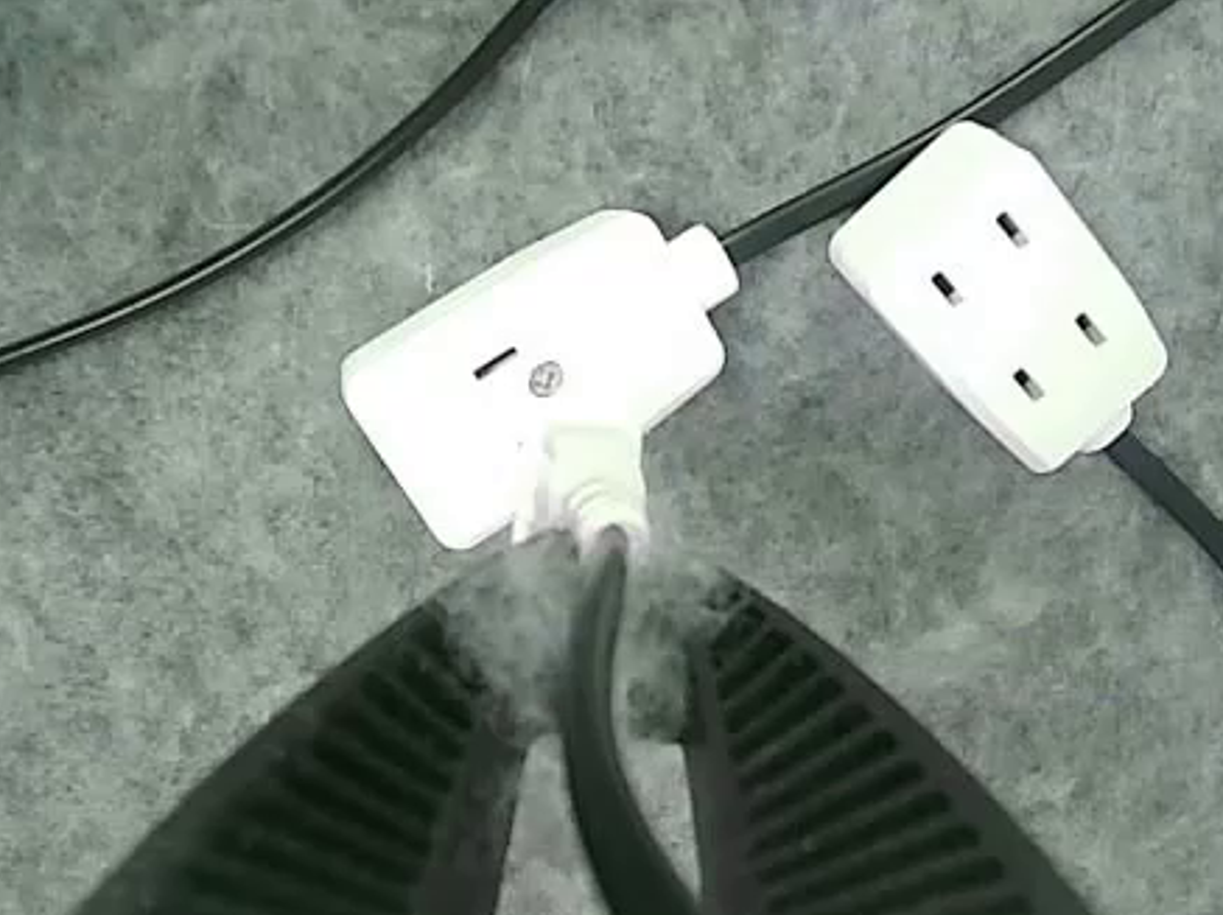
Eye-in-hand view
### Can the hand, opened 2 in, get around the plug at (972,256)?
Yes.

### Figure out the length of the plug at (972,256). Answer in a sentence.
The actual length of the plug at (972,256) is close to 2.0 in.

